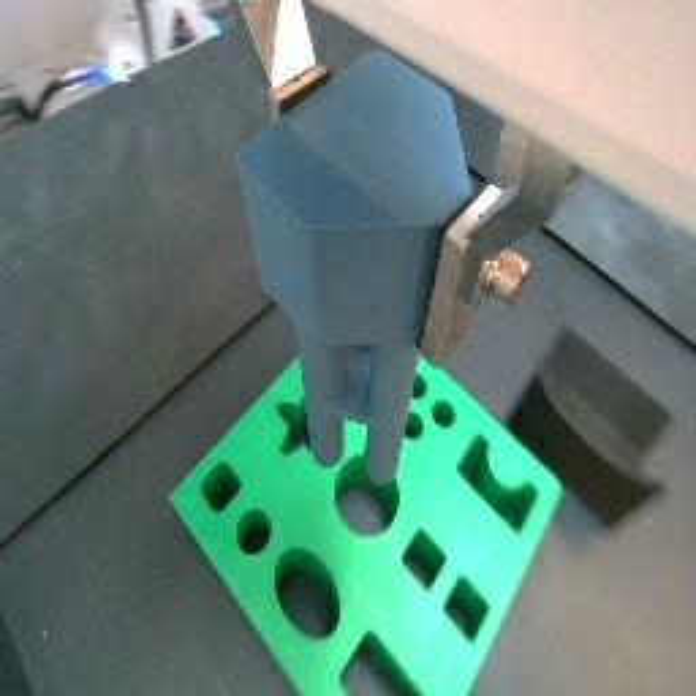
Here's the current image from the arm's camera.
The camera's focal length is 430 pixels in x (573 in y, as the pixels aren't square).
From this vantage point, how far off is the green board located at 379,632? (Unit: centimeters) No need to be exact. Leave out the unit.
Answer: 30
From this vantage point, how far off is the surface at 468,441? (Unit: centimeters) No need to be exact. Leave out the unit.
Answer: 38
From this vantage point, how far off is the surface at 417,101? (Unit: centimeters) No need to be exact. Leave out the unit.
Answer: 14
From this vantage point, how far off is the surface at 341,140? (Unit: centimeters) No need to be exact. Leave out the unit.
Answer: 14
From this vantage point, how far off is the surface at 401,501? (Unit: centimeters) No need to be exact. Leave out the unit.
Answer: 35
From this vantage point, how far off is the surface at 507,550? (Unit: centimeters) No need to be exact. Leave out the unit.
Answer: 34
